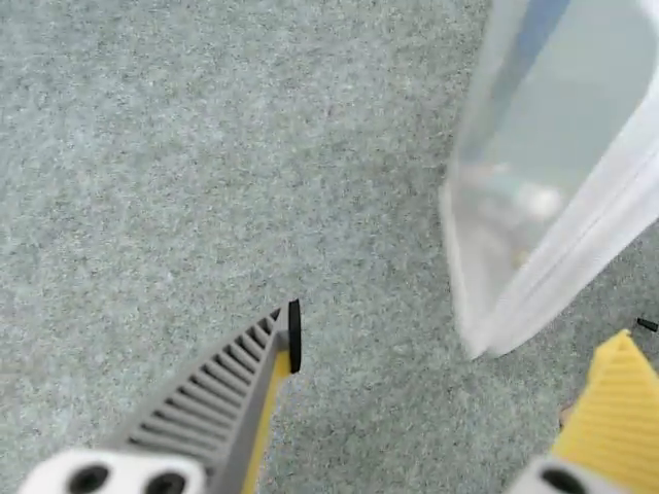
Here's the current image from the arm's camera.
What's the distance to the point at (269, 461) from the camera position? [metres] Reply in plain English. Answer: Roughly 0.284m from the viewpoint.
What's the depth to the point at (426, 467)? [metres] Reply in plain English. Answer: It's 0.292m away.
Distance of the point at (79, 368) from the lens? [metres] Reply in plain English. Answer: Estimated at 0.280m.
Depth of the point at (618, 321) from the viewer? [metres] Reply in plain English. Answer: Its depth is about 0.317m.
